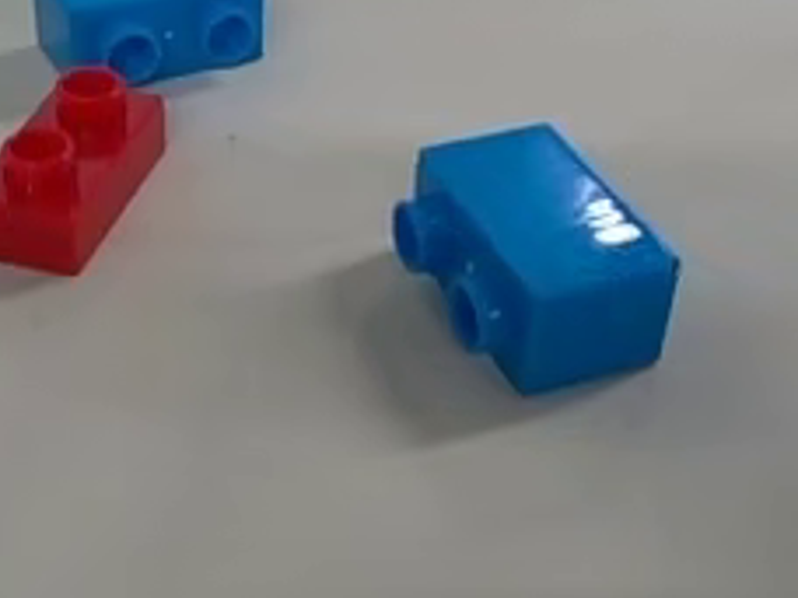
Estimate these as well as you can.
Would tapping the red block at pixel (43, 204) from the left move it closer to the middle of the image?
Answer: yes
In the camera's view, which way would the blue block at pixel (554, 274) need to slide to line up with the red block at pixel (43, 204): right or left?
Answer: left
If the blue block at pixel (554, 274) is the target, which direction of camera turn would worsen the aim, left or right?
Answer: left
